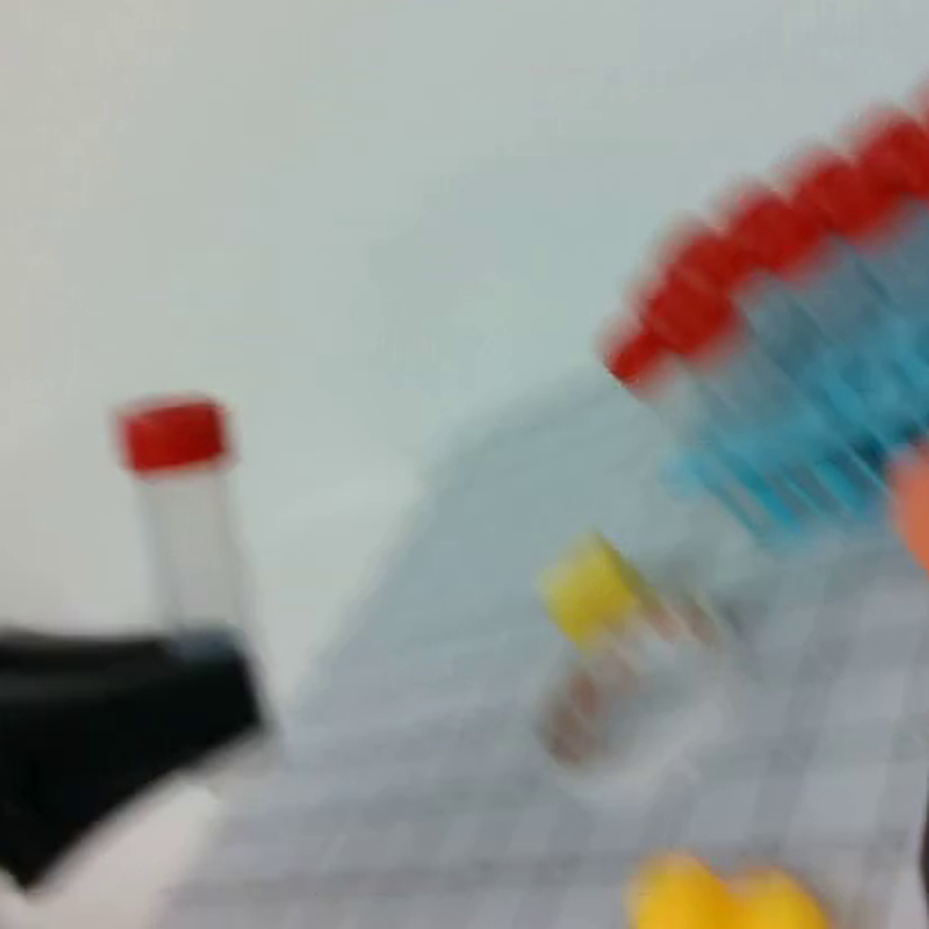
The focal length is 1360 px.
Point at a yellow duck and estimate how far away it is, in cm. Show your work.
Position in the image: (678, 894)
Edge pixels: (630, 891), (806, 891)
Size in the image = 806 - 630 = 176 px
Physical size ~ 4.8 cm
Distance from the camera = focal length * physical size / size in the image = 1360 * 4.8 / 176 = 37.1 cm
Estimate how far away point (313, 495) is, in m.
1.049
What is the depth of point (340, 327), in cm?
92.3
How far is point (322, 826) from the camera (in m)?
0.629
